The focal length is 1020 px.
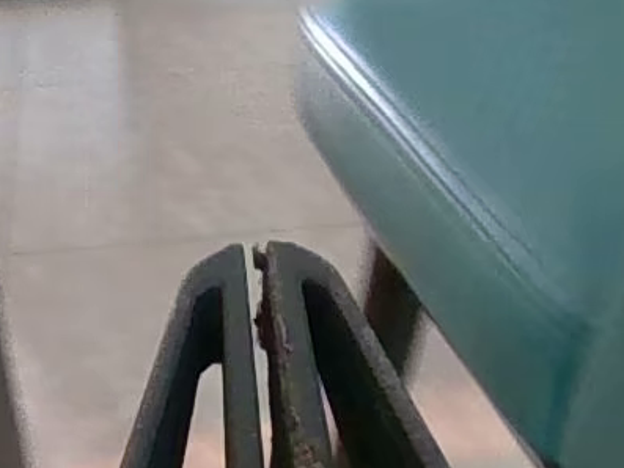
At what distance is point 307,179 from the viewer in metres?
1.568

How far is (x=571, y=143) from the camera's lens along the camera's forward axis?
13.88 inches

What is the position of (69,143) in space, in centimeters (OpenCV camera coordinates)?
(-40.5, -15.1, 167.6)

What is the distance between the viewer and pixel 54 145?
1.676 m

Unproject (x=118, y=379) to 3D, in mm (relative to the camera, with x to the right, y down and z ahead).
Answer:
(-227, 173, 1167)

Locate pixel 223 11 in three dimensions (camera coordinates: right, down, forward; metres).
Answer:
(-0.188, -0.470, 2.180)

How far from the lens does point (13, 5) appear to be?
2.244 metres

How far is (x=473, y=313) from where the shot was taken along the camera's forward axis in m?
0.336

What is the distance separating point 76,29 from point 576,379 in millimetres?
1982

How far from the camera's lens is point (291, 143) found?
65.79 inches

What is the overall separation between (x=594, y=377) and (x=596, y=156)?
0.315ft

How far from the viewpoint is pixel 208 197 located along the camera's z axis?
1.521m

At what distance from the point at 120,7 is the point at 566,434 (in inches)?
81.70

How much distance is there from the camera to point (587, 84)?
1.294 ft

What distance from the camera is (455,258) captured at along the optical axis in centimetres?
34.5
